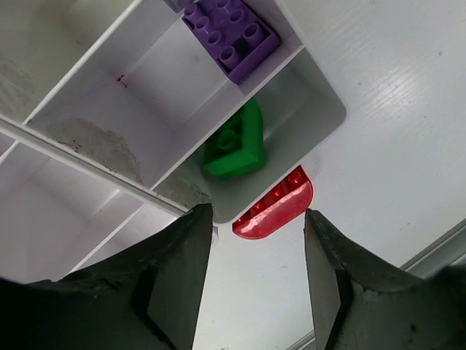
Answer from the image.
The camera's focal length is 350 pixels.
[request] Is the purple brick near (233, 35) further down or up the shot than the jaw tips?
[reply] Up
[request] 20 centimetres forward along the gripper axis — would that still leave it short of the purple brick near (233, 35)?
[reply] No
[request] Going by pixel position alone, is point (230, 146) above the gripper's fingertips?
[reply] Yes
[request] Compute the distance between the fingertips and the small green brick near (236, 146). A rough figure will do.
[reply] About 7 centimetres
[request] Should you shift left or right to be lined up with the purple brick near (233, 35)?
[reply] Left
